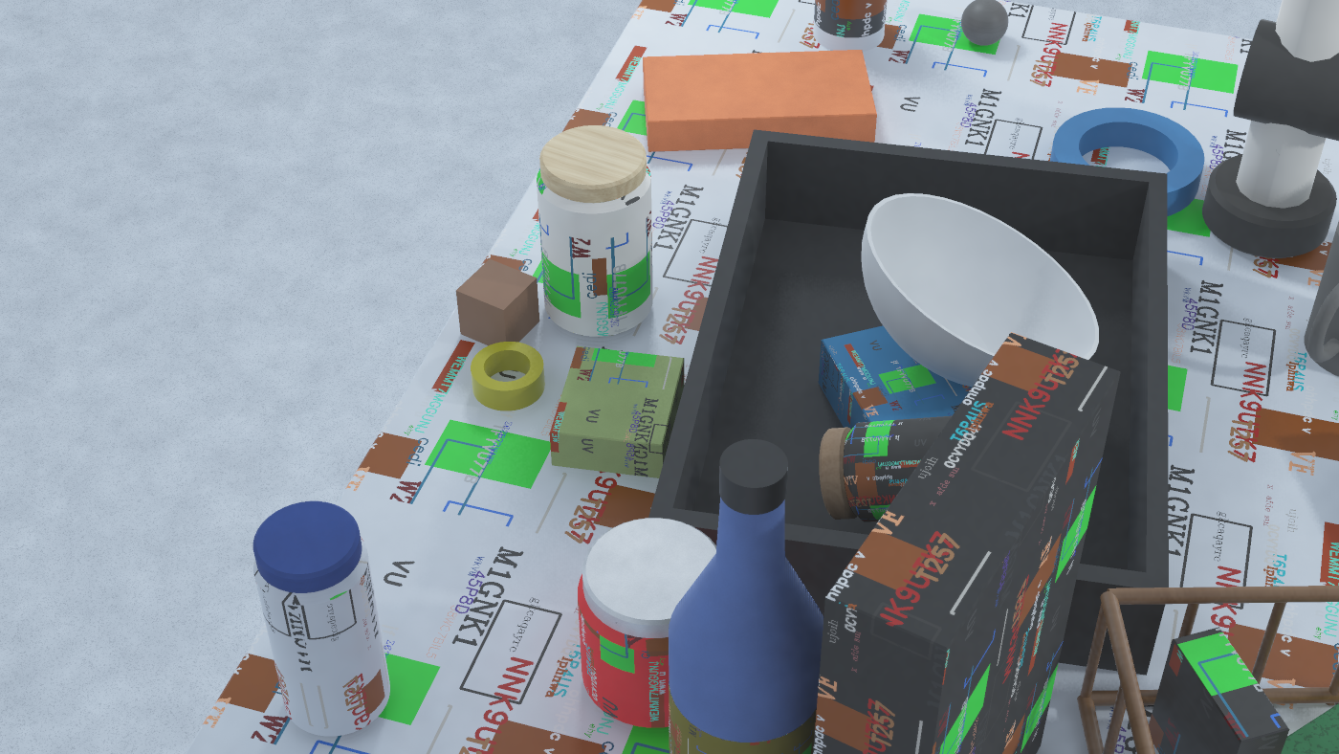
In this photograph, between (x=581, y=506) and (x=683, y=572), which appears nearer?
(x=683, y=572)

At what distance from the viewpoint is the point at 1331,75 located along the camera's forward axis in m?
1.31

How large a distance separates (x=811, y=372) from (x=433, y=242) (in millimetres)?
1339

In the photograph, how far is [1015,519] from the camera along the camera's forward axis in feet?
2.67

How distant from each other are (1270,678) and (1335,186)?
1.660 feet

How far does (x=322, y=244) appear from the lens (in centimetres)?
256.6

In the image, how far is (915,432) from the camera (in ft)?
3.69

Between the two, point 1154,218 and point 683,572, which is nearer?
point 683,572

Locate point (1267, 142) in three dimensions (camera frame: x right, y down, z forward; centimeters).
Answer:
(43.1, -16.9, 136.0)

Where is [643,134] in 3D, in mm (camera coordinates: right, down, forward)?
(-21, -195, 1521)

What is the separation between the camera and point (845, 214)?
1.42 meters

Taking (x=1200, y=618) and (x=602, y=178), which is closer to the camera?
(x=1200, y=618)

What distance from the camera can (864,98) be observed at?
4.939ft

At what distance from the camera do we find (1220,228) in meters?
1.41

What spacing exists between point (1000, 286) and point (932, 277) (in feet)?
0.16

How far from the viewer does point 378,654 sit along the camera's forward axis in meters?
1.07

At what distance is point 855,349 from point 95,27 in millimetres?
2059

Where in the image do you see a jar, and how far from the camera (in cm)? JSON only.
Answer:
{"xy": [321, 617], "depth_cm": 101.1}
